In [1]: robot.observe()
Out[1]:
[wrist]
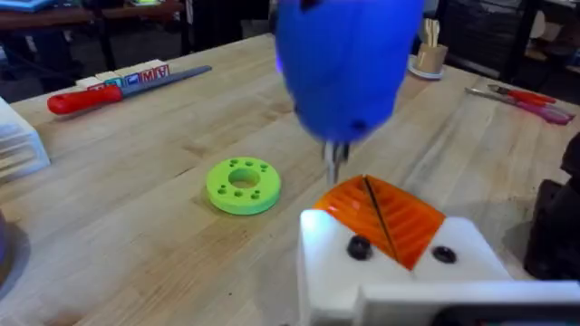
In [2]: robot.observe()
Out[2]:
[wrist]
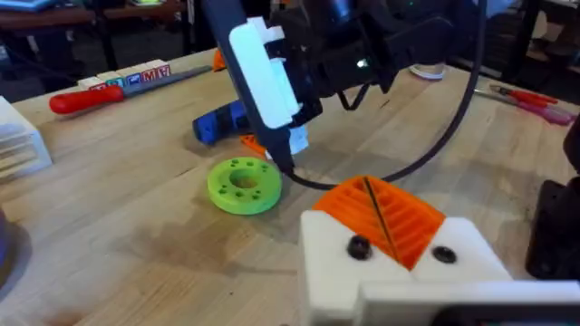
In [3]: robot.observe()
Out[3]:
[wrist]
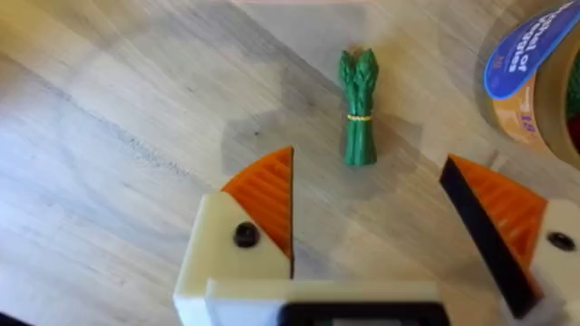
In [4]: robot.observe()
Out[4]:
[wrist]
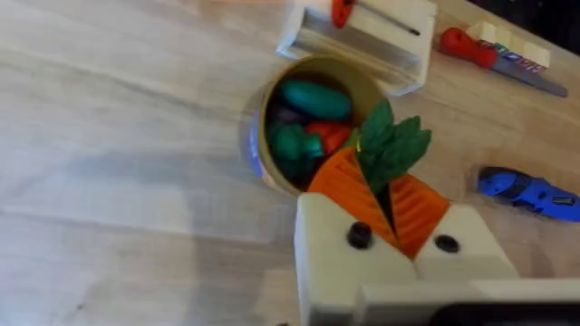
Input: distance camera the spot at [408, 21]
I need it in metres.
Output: ~0.436m
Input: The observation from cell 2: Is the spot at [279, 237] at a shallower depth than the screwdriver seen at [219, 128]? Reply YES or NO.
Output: YES
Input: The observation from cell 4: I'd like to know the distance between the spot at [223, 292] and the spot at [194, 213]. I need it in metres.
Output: ~0.089m
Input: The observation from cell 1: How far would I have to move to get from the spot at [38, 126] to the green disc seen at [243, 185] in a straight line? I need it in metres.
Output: ~0.321m
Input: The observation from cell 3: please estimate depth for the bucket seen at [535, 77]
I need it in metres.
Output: ~0.238m
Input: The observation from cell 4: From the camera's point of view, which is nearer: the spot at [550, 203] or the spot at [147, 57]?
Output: The spot at [147, 57]
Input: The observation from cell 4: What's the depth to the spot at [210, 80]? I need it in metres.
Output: ~0.385m
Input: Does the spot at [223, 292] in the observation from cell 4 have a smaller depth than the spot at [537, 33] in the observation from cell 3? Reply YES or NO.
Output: NO
